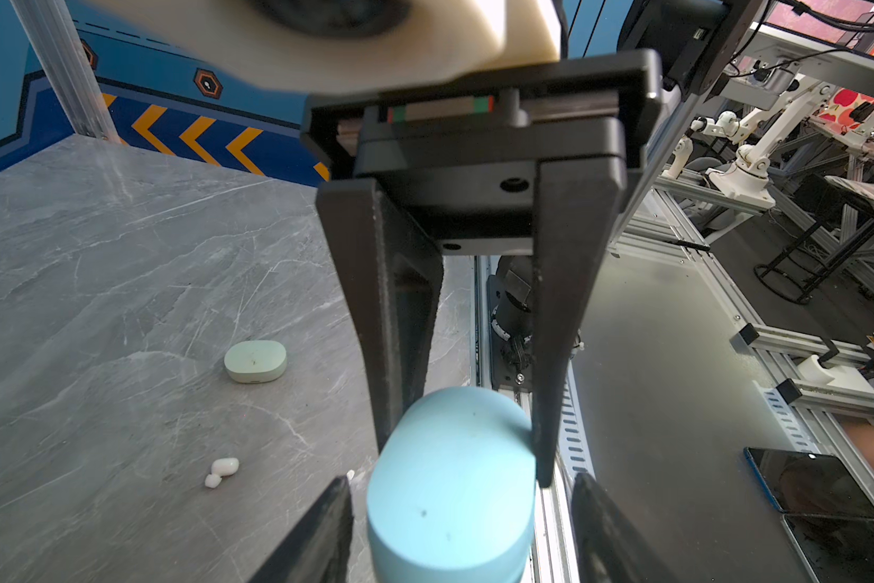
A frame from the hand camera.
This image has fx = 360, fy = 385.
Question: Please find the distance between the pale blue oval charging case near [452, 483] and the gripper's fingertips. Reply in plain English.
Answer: The gap from the gripper tips to the pale blue oval charging case near [452, 483] is around 1.2 cm.

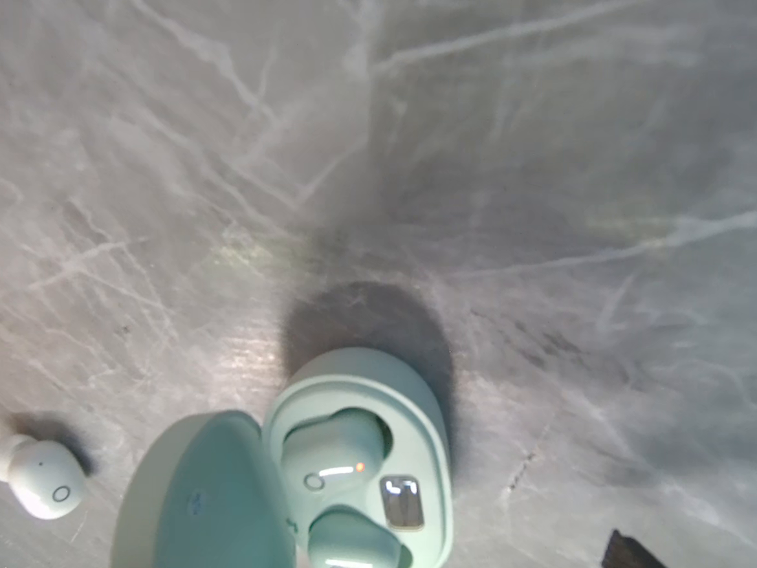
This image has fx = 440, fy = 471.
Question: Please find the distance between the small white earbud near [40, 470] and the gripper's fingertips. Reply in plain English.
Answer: The gap from the gripper tips to the small white earbud near [40, 470] is around 10.5 cm.

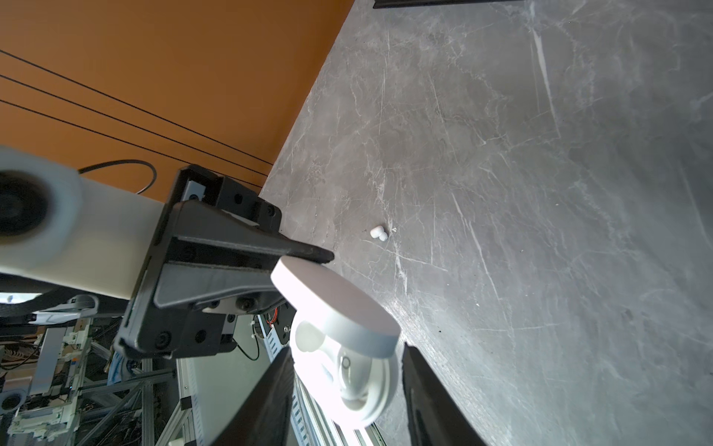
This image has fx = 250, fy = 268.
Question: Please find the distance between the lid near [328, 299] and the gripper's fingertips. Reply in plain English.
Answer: The gap from the gripper tips to the lid near [328, 299] is around 2.9 cm.

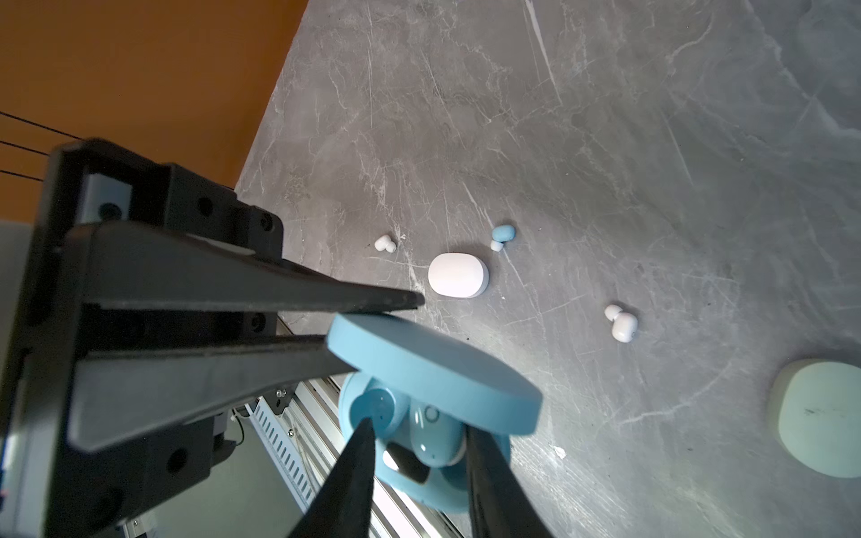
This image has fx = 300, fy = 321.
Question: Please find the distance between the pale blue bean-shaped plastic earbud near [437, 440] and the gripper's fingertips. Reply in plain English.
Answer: The gap from the gripper tips to the pale blue bean-shaped plastic earbud near [437, 440] is around 1.3 cm.

